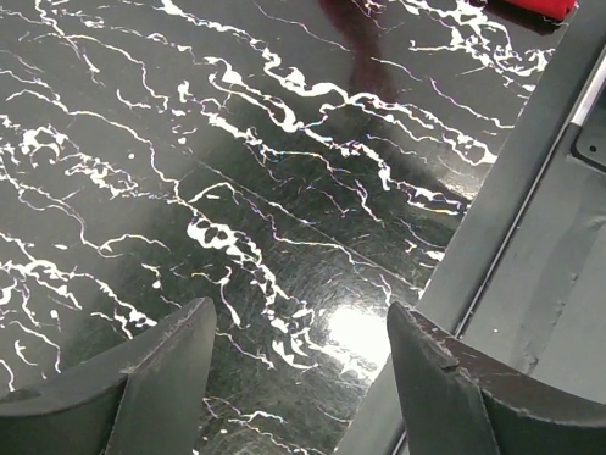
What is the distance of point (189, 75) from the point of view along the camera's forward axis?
0.470 metres

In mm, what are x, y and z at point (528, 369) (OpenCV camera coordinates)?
(178, 112, 366)

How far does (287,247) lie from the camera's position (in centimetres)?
41.0

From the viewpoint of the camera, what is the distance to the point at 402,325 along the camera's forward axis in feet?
0.441

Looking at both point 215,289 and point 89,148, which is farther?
point 89,148

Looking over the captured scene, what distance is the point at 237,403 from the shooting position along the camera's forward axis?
0.371m

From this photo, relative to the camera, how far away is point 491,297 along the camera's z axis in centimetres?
38.7

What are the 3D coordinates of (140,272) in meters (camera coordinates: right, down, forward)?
(-0.139, 0.039, 0.408)

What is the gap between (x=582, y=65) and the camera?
1.495 feet

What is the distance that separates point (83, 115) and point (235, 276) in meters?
0.222

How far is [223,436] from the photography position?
36.3 centimetres

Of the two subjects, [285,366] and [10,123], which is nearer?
[285,366]

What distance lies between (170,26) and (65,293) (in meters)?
0.282

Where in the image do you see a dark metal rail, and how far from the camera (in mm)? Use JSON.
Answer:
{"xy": [500, 198], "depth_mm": 417}

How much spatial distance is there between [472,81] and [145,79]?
31.4cm

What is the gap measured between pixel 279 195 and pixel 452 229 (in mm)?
154

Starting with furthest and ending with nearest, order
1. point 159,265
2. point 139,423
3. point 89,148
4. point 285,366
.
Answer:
1. point 89,148
2. point 159,265
3. point 285,366
4. point 139,423

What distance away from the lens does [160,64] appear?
47.5 centimetres
